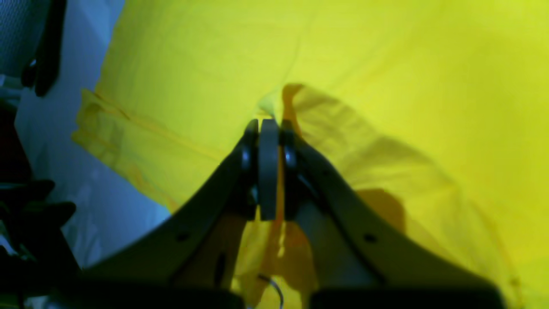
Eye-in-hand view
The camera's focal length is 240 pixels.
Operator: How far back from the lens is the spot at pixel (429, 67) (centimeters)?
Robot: 17.2
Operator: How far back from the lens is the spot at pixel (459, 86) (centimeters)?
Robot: 16.2
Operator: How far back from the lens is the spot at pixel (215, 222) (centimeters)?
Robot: 6.5
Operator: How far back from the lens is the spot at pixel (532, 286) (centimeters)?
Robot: 13.3
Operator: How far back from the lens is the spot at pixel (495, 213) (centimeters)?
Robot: 14.5
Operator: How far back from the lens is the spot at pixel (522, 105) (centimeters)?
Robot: 14.5
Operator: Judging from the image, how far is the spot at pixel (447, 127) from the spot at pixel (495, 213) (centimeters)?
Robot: 6.1
